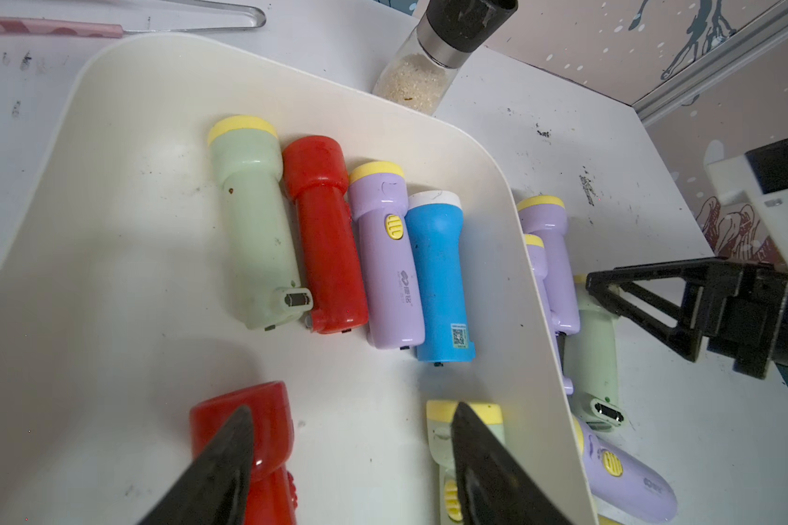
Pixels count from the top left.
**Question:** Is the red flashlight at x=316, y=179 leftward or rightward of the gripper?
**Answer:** Left.

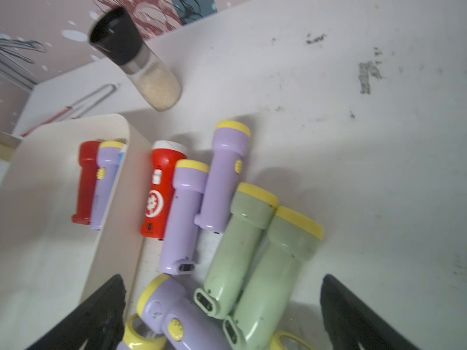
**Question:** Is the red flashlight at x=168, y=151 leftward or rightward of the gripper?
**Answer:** Left.

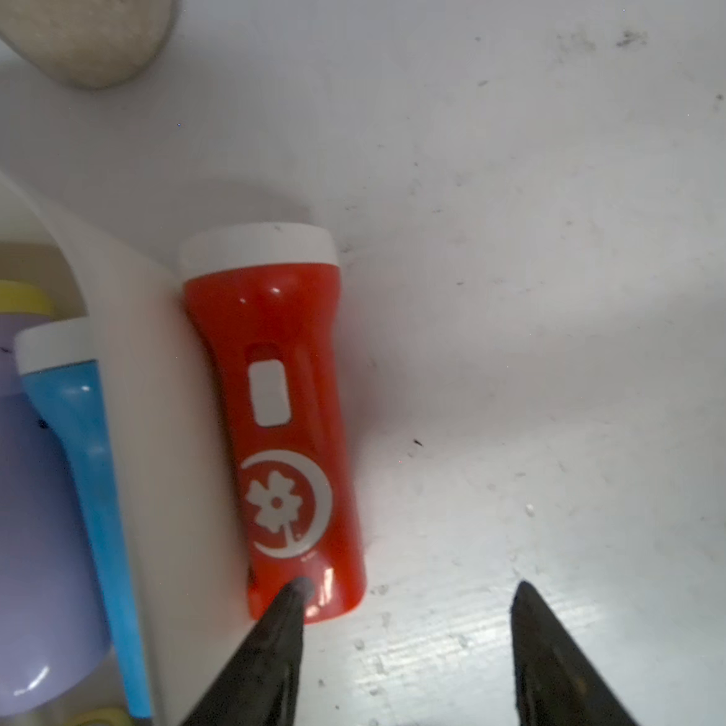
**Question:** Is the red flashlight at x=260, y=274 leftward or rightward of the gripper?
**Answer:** Left.

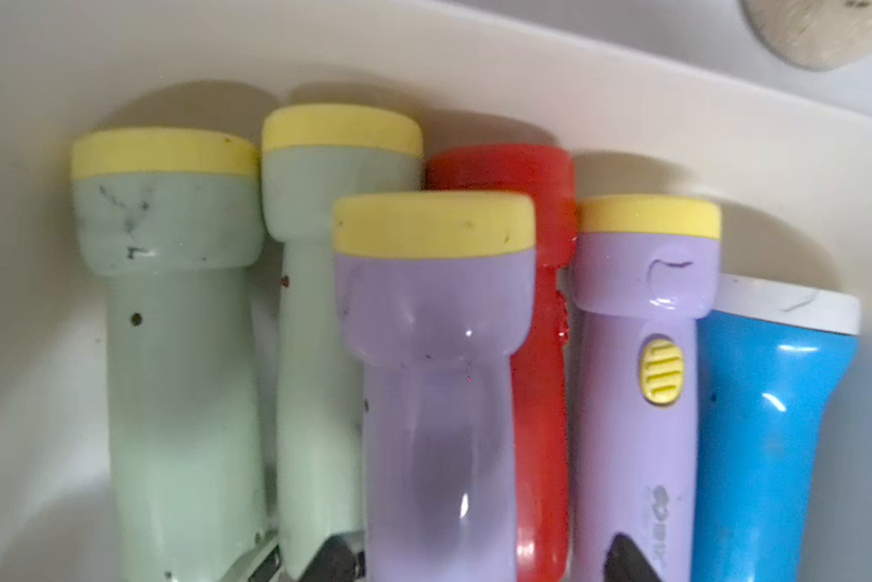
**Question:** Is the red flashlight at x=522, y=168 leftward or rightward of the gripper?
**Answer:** Right.

